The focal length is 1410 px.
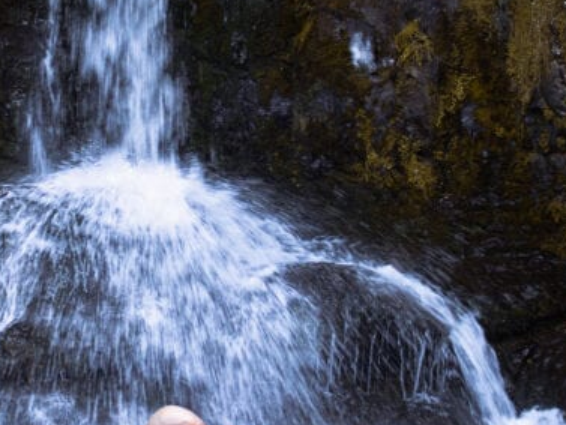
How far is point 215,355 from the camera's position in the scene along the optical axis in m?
12.2

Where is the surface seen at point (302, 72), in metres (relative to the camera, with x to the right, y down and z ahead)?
(0.22, -1.60, 16.15)

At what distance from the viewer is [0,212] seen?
13.1 m

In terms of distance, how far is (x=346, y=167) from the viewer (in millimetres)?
15757

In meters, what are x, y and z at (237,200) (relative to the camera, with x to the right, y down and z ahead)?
(-0.46, -0.12, 14.45)

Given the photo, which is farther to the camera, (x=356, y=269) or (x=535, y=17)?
(x=535, y=17)

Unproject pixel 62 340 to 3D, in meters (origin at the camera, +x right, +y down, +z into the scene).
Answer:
(-1.87, 1.08, 11.91)

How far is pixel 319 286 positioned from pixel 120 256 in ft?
5.99

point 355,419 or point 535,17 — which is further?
point 535,17

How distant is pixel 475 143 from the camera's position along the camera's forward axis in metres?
15.7

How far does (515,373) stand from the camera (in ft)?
43.6

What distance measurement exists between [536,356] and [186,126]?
16.0ft

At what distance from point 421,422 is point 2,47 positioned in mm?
6639

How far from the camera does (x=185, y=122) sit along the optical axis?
16.0 meters

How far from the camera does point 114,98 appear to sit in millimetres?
15908

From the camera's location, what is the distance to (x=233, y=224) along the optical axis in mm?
13797

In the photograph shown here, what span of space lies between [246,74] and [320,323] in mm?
4645

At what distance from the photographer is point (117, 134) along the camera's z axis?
15.8 m

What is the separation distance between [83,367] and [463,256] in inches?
180

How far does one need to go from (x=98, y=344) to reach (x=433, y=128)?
5392 millimetres

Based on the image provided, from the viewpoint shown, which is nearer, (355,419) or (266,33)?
(355,419)
